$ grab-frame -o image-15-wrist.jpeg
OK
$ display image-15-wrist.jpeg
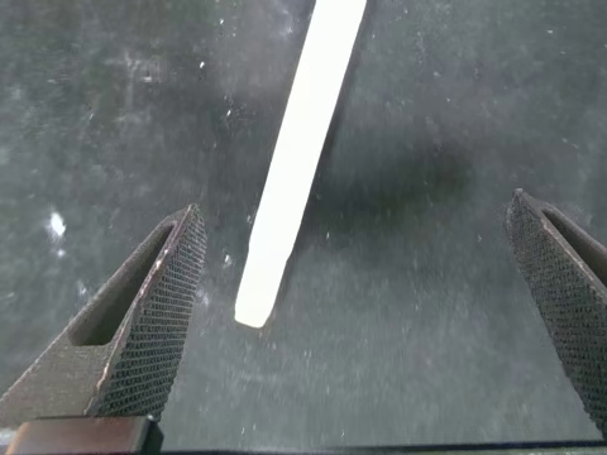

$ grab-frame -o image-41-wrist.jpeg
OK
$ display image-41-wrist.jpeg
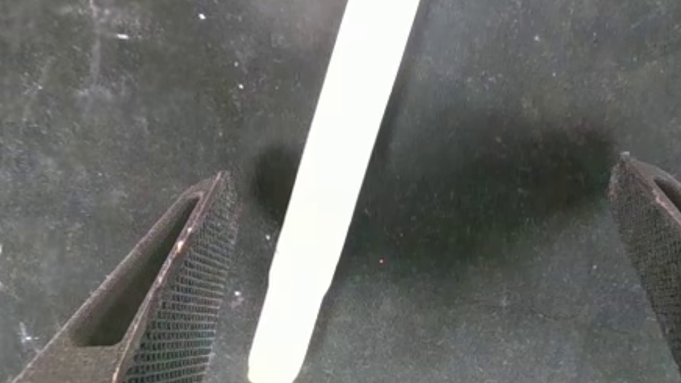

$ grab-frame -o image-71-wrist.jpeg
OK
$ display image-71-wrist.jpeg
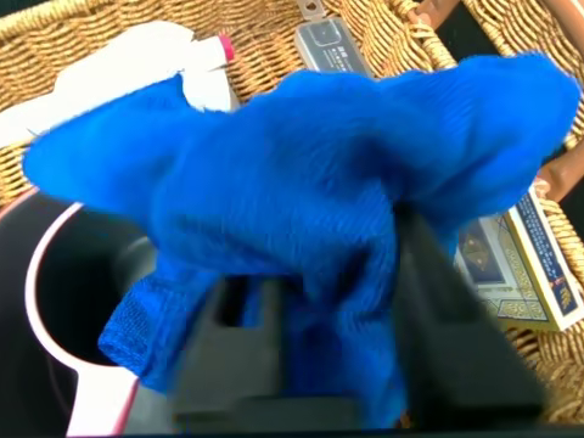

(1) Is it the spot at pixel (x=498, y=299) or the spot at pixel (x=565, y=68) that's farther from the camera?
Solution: spot at pixel (x=565, y=68)
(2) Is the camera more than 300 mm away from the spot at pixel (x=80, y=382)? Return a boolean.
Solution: false
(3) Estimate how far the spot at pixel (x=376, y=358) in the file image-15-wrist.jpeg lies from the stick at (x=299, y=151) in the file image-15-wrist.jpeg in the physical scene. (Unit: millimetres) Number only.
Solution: 90
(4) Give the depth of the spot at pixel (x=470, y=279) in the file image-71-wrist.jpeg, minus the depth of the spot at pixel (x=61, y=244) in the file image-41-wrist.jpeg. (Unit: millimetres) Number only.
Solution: 56
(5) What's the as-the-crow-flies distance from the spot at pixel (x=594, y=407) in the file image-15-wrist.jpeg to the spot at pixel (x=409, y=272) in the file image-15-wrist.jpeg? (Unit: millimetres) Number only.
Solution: 85
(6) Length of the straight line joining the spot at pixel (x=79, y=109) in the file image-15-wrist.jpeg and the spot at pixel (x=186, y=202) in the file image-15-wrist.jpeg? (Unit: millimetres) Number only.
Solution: 55
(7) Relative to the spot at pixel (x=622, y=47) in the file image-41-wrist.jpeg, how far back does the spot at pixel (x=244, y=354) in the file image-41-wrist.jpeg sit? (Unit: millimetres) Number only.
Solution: 22
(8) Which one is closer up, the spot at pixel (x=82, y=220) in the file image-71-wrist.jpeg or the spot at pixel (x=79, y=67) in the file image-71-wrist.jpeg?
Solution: spot at pixel (x=82, y=220) in the file image-71-wrist.jpeg
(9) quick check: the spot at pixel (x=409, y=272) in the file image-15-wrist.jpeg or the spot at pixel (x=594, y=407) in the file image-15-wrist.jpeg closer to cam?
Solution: spot at pixel (x=594, y=407) in the file image-15-wrist.jpeg
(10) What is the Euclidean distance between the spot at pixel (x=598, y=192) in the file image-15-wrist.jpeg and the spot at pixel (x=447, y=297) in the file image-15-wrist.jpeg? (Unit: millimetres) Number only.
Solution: 70
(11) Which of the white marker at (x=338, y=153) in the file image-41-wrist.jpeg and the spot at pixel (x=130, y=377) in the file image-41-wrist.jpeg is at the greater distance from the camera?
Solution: white marker at (x=338, y=153) in the file image-41-wrist.jpeg
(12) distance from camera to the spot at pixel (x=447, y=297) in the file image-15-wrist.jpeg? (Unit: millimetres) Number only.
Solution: 161
